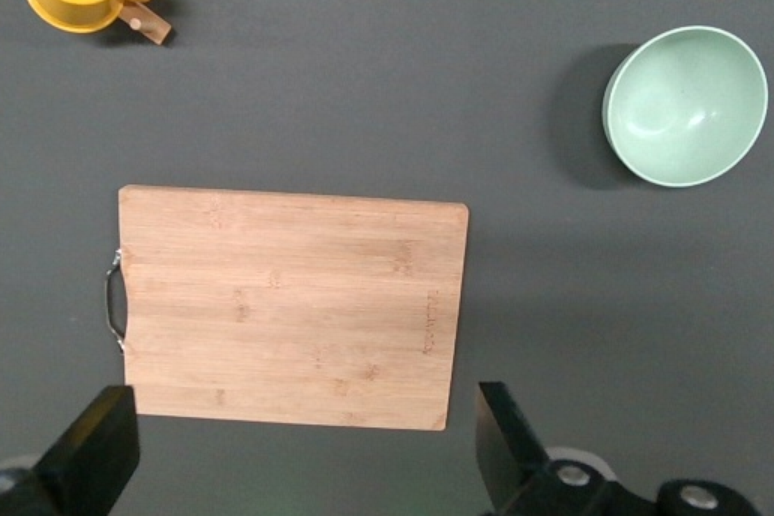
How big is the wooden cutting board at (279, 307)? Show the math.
Physical span: about 32.3 cm
Edge pixels: (128, 300), (456, 317)
Apparent span = sqrt((456 - 128)^2 + (317 - 300)^2) = 328 px
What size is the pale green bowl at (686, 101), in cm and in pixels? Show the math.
Physical span: about 13.0 cm
Edge pixels: (646, 44), (729, 169)
Apparent span = sqrt((729 - 646)^2 + (169 - 44)^2) = 150 px
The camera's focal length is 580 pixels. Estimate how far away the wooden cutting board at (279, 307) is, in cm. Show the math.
Distance from the camera = focal length * physical span / apparent span = 580 * 32.3 / 328 = 57.1 cm
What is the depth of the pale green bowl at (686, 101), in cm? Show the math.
Distance from the camera = focal length * physical span / apparent span = 580 * 13.0 / 150 = 50.3 cm
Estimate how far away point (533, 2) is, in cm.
52.0
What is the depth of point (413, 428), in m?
0.600
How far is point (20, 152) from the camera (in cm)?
55.1
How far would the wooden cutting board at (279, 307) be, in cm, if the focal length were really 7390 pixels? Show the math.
Distance from the camera = focal length * physical span / apparent span = 7390 * 32.3 / 328 = 727.7 cm
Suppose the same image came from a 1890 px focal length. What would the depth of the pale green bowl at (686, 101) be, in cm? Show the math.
Distance from the camera = focal length * physical span / apparent span = 1890 * 13.0 / 150 = 163.8 cm
